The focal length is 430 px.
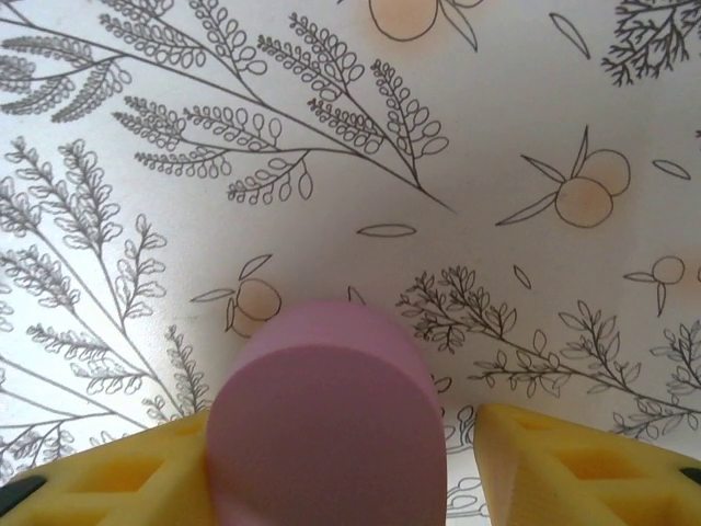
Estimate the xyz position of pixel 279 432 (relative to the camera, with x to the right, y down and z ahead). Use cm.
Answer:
(-1.2, 2.7, 6.8)

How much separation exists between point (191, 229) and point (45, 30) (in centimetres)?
4.2

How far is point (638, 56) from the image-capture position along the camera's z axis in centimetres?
7.2

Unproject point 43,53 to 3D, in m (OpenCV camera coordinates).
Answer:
(-0.055, -0.037, 0.075)

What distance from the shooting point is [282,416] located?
68mm

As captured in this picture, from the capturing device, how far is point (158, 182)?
0.267ft

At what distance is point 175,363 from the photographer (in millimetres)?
93

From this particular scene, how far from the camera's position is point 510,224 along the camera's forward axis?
0.08 m

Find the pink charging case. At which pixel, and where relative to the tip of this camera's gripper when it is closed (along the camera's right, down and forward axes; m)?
(329, 416), offset (-0.005, -0.011, -0.026)

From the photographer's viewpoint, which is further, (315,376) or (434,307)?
(434,307)

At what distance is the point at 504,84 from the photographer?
74 millimetres

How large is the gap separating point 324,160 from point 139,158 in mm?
35

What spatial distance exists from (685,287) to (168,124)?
104 mm

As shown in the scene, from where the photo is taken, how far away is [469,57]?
73 mm

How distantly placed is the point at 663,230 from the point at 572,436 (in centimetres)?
4.3

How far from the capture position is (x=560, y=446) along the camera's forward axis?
71 mm

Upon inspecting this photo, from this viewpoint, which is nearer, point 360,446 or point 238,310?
point 360,446
